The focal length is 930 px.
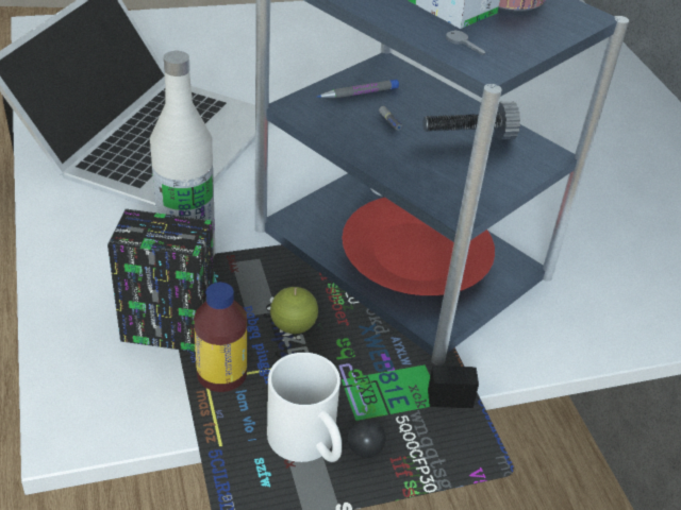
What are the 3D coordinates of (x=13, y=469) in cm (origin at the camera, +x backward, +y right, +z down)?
(-200.9, -70.0, 45.9)

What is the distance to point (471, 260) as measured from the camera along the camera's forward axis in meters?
1.270

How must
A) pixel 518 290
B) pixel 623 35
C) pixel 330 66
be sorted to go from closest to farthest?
pixel 623 35 < pixel 518 290 < pixel 330 66

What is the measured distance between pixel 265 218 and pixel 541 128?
54.9cm

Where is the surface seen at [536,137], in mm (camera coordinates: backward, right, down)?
(-1185, 252, -151)

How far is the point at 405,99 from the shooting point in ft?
4.042

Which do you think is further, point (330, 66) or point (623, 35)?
point (330, 66)

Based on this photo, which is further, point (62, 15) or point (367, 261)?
point (62, 15)

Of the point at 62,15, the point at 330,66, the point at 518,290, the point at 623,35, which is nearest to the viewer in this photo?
the point at 623,35

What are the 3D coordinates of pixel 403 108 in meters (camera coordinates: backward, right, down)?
(-1.214, 0.083, -0.191)

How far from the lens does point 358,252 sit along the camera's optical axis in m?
1.262

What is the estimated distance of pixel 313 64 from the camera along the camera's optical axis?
168.8cm

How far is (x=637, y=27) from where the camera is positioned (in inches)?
70.08

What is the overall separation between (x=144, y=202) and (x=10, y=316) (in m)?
1.153

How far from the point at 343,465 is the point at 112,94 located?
757mm

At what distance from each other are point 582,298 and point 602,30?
402 millimetres

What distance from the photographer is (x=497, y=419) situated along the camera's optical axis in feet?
7.193

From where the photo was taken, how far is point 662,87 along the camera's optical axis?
1712mm

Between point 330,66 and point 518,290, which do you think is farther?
point 330,66

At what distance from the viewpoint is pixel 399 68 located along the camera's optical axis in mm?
1291

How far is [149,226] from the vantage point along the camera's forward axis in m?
1.074

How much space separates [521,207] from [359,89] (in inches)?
13.64

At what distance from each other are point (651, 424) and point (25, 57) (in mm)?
1388
